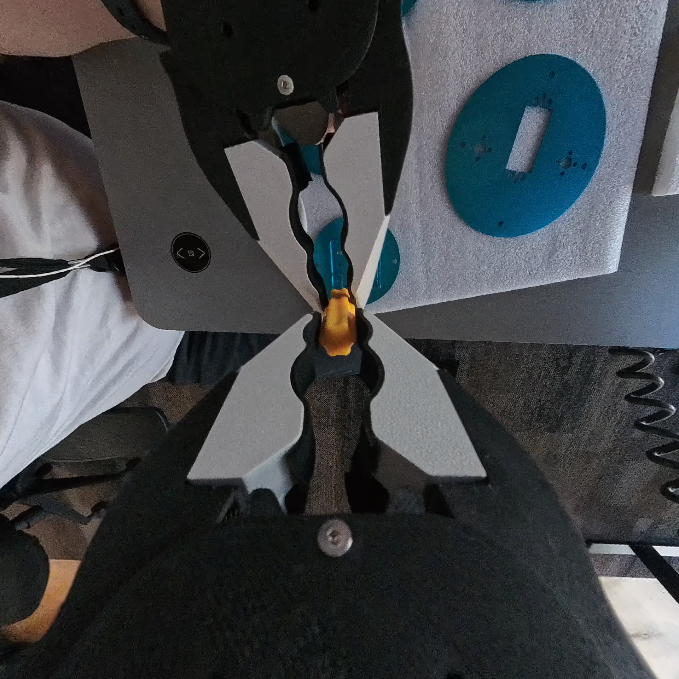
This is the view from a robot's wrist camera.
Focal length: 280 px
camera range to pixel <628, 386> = 1.113 m
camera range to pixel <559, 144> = 0.221 m
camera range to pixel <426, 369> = 0.096 m
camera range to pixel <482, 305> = 0.276 m
